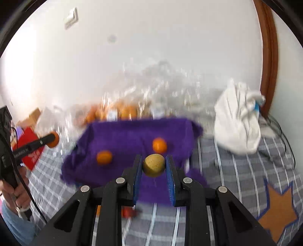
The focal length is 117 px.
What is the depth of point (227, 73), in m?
0.344
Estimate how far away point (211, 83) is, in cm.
36.8
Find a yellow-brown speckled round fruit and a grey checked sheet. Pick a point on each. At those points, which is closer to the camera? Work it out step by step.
Yellow-brown speckled round fruit: at (153, 165), depth ≈ 10.6 cm
Grey checked sheet: at (236, 179), depth ≈ 17.7 cm
Depths: 10.6 < 17.7
Closer to the camera: yellow-brown speckled round fruit
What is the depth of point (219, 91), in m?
0.335
